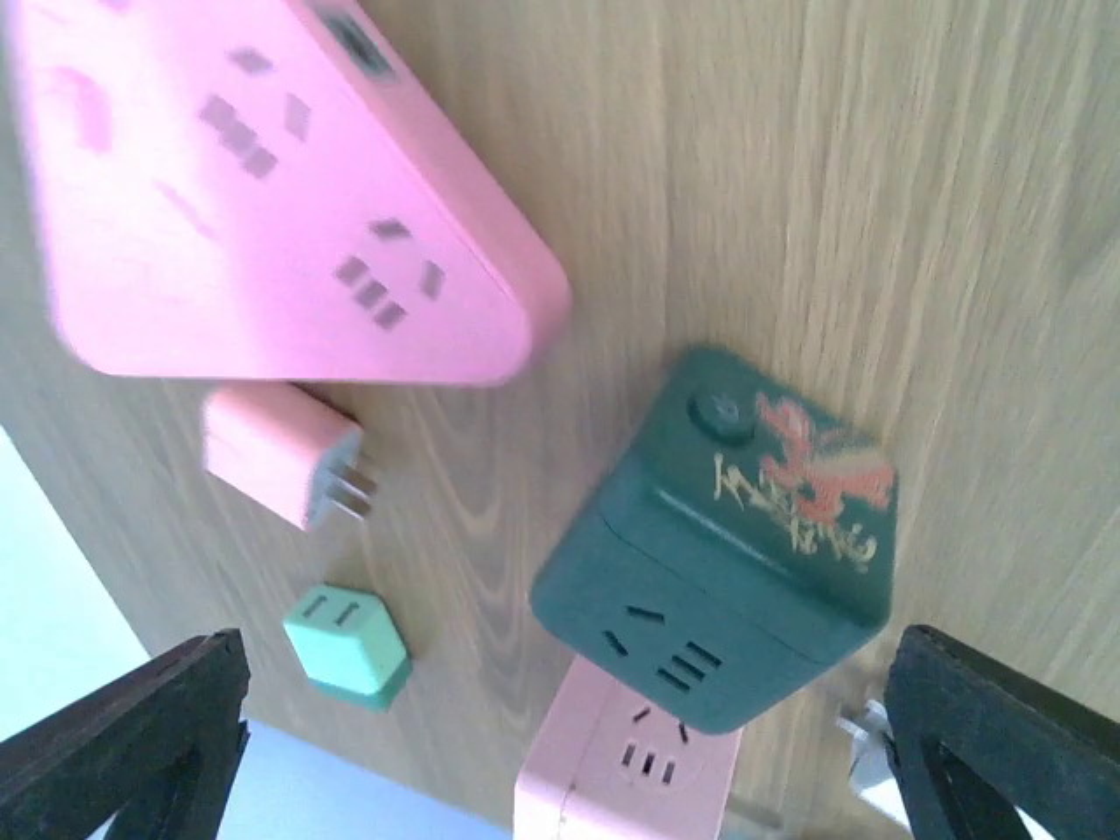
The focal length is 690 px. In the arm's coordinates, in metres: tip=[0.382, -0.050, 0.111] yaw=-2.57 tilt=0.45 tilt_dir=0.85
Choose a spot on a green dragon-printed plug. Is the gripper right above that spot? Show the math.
Green dragon-printed plug: at (721, 569)
Spot straight below the gripper: (654, 507)
Gap right in the image ≈ 0.013 m
Gap up in the image ≈ -0.011 m
Image right, in the arm's axes = (cos(yaw), sin(yaw)) = (cos(-2.57), sin(-2.57)) = (-0.841, -0.541)
Image up, in the arm's axes = (-sin(yaw), cos(yaw)) = (0.541, -0.841)
Move = gap right * image right + gap up * image up = 0.013 * (-0.841, -0.541) + (-0.011) * (0.541, -0.841) = (-0.017, 0.002) m
New position = tip + move = (0.382, -0.050) + (-0.017, 0.002) = (0.365, -0.048) m
Distance to move = sqrt((-0.017)^2 + 0.002^2) = 0.017 m
Lined up (within 0.02 m)? 0.017 < 0.02, so yes
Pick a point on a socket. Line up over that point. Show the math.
Socket: at (263, 209)
Spot straight below the gripper: (654, 507)
Gap right in the image ≈ -0.098 m
Gap up in the image ≈ 0.040 m
Image right, in the arm's axes = (cos(yaw), sin(yaw)) = (cos(-2.57), sin(-2.57)) = (-0.841, -0.541)
Image up, in the arm's axes = (-sin(yaw), cos(yaw)) = (0.541, -0.841)
Move = gap right * image right + gap up * image up = -0.098 * (-0.841, -0.541) + 0.040 * (0.541, -0.841) = (0.104, 0.019) m
New position = tip + move = (0.382, -0.050) + (0.104, 0.019) = (0.486, -0.031) m
Distance to move = sqrt(0.104^2 + 0.019^2) = 0.106 m
Lined up before the move (within 0.02 m)? 0.106 >= 0.02, so no
